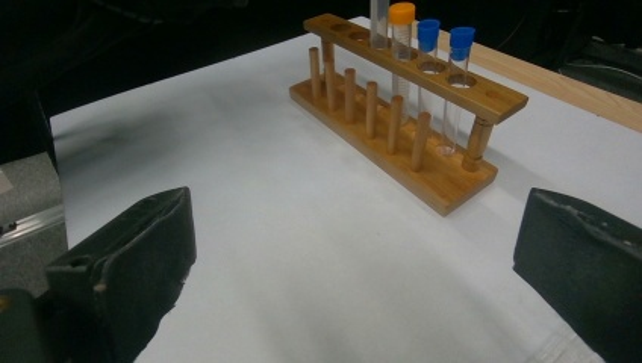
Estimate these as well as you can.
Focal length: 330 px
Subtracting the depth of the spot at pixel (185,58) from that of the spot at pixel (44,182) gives 751 mm.
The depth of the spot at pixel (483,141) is 259 mm.
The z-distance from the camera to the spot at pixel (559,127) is 337 mm.
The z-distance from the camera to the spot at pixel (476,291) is 223 mm.
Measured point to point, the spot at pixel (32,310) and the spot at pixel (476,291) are 236 mm apart.
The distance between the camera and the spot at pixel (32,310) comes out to 50 mm.
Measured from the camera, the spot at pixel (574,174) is 291 mm away.
